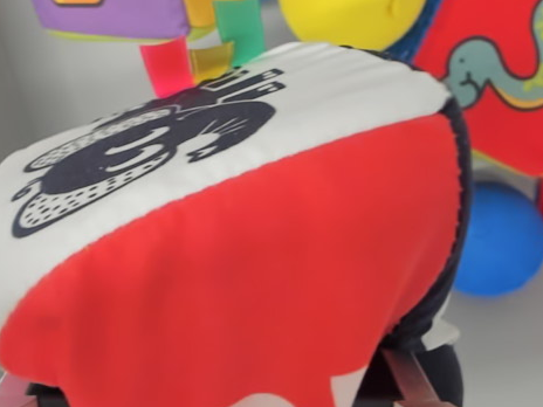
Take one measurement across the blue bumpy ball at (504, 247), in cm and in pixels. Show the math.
Actual size ≈ 5.6 cm
Edge pixels: (494, 297), (517, 190)
Size in pixels = √((517 − 494)² + (297 − 190)²) = 109 px
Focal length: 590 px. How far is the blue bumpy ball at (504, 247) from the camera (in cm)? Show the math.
Depth = focal length × actual size ÷ size in pixels = 590 × 5.6 ÷ 109 = 30.3 cm
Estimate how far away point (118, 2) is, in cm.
21.9
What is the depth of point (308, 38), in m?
0.247
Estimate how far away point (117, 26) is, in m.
0.227
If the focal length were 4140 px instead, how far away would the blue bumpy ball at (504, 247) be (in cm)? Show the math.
Depth = focal length × actual size ÷ size in pixels = 4140 × 5.6 ÷ 109 = 212.7 cm
